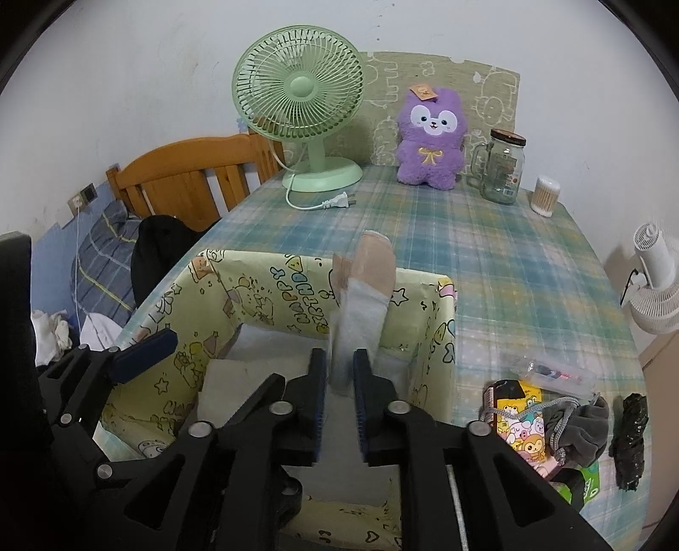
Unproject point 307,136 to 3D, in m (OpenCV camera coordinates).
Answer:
(-0.052, -0.264, 0.387)

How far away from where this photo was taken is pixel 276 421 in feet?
0.226

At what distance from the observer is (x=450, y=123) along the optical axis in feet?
1.257

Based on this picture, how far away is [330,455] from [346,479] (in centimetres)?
2.2

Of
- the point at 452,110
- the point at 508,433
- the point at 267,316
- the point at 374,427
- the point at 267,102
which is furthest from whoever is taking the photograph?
the point at 452,110

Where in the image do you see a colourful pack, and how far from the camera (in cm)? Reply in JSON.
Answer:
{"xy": [522, 428], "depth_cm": 14.1}

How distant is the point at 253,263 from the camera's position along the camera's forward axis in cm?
18.5

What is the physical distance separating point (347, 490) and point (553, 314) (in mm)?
290

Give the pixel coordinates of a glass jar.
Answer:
(503, 170)

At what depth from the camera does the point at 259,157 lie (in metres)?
0.590

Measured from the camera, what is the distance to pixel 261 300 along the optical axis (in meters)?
0.210

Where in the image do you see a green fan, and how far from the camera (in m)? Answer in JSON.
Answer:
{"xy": [301, 93], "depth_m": 0.308}

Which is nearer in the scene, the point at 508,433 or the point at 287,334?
the point at 508,433

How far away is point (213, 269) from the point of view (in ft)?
0.653

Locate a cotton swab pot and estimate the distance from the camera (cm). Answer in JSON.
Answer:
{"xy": [545, 197], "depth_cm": 36.6}

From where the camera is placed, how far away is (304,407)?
0.255ft

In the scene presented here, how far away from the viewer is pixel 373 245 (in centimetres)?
14.7

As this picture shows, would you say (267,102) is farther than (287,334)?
Yes

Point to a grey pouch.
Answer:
[582, 428]

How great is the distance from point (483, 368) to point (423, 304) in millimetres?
107

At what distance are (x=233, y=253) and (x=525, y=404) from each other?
25.8cm

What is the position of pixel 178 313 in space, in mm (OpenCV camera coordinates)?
(-121, 16, 173)

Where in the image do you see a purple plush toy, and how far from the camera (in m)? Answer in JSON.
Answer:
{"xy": [429, 144], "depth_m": 0.407}
